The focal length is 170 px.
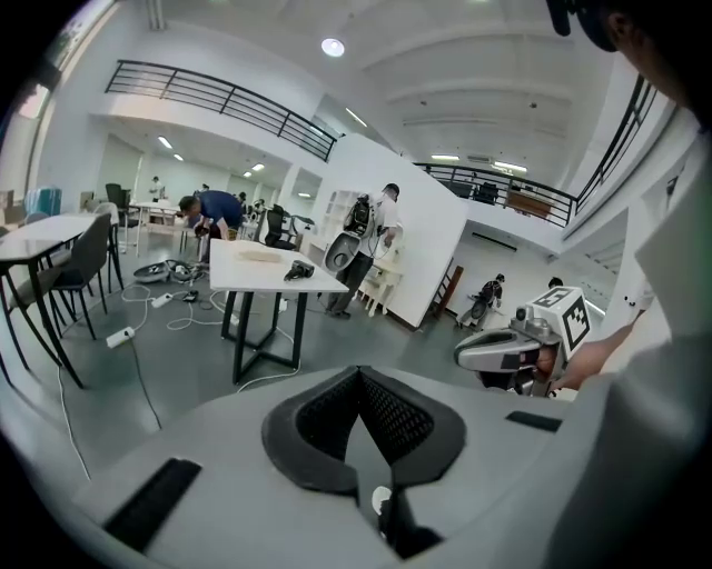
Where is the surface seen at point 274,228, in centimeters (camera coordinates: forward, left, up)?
(318.6, 172.0, 116.1)

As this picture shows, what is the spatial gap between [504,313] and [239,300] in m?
5.430

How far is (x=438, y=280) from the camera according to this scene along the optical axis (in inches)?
94.20

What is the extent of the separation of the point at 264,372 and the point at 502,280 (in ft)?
15.975

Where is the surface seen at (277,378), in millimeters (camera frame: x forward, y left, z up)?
(1031, 562, -669)

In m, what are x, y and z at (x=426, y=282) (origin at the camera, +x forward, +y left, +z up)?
(2.504, -1.083, 0.020)

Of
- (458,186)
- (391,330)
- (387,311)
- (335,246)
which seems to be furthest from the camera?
(458,186)

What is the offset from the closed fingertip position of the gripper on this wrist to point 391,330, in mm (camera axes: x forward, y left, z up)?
(2269, -488, -629)

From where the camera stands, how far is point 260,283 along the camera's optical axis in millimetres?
647

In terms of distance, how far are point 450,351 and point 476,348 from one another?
269.8cm

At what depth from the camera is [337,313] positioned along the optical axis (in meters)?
2.281

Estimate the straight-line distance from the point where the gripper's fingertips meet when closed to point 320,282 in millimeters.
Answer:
854

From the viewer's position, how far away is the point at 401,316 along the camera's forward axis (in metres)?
2.746

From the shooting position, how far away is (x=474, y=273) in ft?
13.318

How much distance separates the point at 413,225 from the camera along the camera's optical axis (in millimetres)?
2645

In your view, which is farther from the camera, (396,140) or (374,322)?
(396,140)

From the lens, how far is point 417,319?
2.579m

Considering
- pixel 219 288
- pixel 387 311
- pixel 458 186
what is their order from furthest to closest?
pixel 458 186, pixel 387 311, pixel 219 288

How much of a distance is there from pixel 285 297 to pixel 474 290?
459.7cm

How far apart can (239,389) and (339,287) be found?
918 millimetres

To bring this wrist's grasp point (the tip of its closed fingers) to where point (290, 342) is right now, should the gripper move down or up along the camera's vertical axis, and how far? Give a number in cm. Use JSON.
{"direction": "down", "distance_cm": 48.4}

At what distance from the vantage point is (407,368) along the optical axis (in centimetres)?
165.9

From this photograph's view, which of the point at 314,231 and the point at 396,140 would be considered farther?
the point at 396,140

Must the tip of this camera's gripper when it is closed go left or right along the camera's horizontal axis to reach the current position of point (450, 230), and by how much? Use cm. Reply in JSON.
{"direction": "right", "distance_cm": 139.2}

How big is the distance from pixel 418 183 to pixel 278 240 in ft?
9.552

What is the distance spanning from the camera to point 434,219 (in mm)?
2427

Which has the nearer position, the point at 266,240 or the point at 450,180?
the point at 266,240
